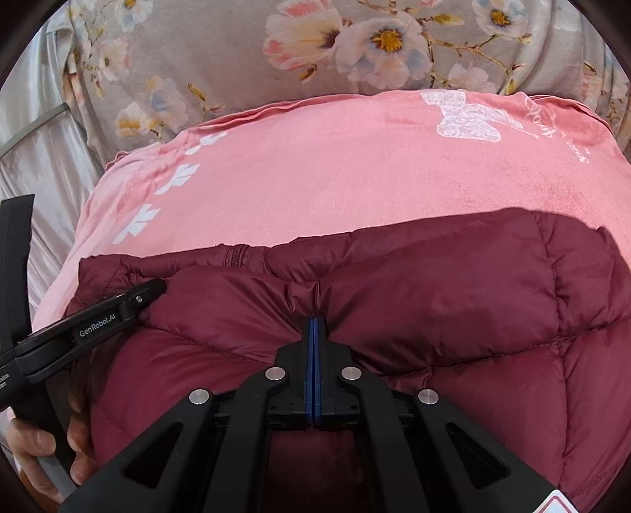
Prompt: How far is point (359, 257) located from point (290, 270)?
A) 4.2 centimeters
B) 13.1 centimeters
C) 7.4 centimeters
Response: A) 4.2 centimeters

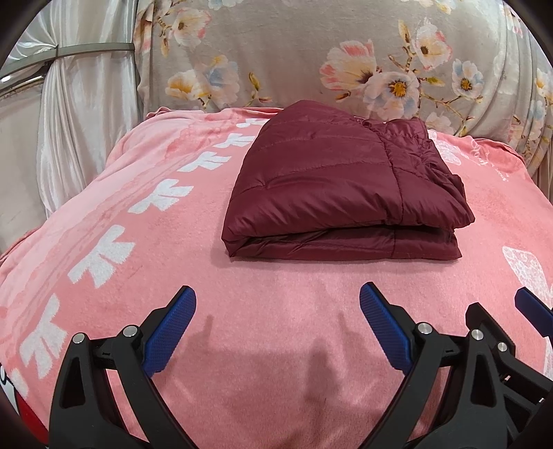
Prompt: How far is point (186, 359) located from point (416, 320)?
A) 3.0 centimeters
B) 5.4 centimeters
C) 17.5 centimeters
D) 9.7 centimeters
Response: C) 17.5 centimeters

